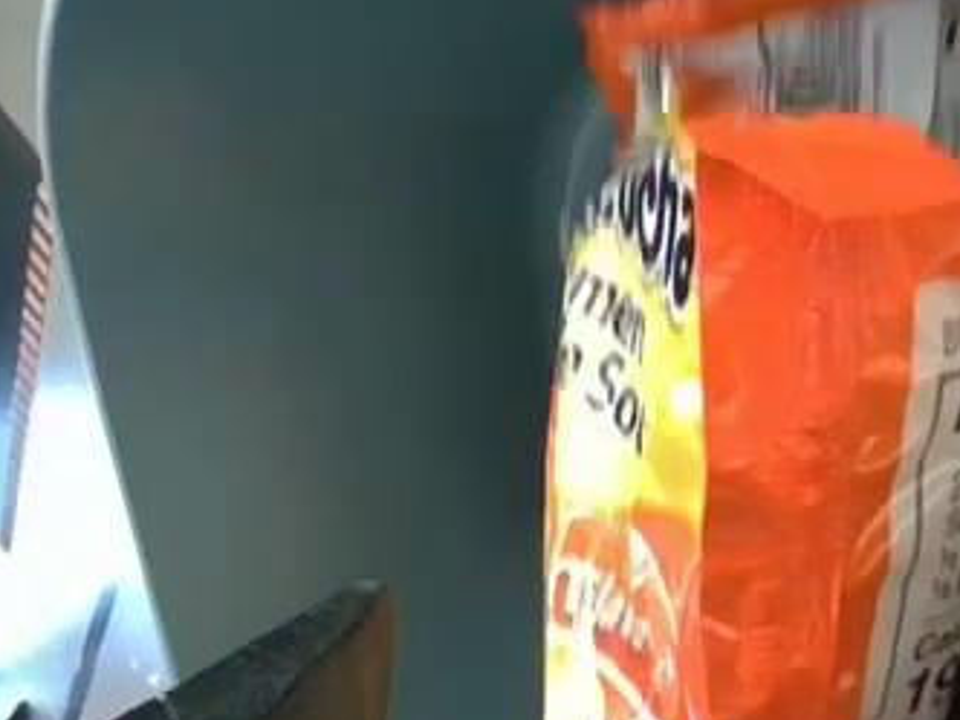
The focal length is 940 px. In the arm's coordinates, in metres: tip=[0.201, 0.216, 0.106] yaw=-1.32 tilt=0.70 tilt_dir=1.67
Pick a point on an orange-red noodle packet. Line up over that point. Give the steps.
Orange-red noodle packet: pixel (811, 507)
Where the gripper would land: (644, 620)
Offset right in the picture ≈ 0.029 m
Offset up in the picture ≈ 0.025 m
Picture right, in the arm's axes = (cos(yaw), sin(yaw)) = (cos(-1.32), sin(-1.32)) = (0.248, -0.969)
Picture up, in the arm's axes = (-sin(yaw), cos(yaw)) = (0.969, 0.248)
Move = offset right · picture right + offset up · picture up = 0.029 · (0.248, -0.969) + 0.025 · (0.969, 0.248) = (0.031, -0.022) m
Target = tip + move = (0.201, 0.216) + (0.031, -0.022) = (0.232, 0.194) m
Length of the move = √(0.031² + (-0.022)²) = 0.038 m
Lined up to begin with (within 0.02 m)? 0.038 ≥ 0.02, so no
